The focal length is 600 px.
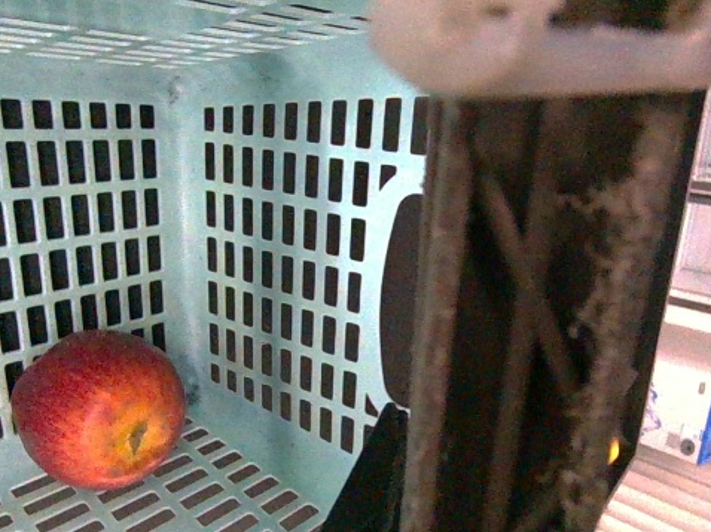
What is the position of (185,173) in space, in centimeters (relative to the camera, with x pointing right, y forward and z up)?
(-9.5, 33.8, 5.2)

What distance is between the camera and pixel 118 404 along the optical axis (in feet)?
0.930

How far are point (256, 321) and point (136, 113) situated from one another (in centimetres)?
12.5

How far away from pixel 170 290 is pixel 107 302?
3.7cm

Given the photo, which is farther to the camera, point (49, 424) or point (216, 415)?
point (216, 415)

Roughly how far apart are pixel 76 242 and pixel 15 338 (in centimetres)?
5.5

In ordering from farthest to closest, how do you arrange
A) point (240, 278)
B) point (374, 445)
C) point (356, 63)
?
point (240, 278) → point (356, 63) → point (374, 445)

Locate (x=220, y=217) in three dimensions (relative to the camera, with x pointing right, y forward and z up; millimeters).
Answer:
(-73, 330, 26)

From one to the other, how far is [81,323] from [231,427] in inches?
4.12

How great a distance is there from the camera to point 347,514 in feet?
0.238

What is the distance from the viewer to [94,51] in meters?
0.262

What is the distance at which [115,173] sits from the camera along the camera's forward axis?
12.36 inches

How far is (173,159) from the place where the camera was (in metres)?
0.335

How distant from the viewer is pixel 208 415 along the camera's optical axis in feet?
1.197

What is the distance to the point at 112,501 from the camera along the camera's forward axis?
29.9 cm

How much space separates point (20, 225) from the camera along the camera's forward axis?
0.287 metres

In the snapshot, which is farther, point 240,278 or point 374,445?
point 240,278

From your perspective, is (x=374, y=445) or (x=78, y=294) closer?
(x=374, y=445)

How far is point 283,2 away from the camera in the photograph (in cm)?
19.5

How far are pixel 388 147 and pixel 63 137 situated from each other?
15.9cm

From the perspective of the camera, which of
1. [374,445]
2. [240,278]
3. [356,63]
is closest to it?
[374,445]

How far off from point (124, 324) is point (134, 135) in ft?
0.340

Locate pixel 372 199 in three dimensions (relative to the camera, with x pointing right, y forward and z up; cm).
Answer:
(0.8, 26.9, 2.9)
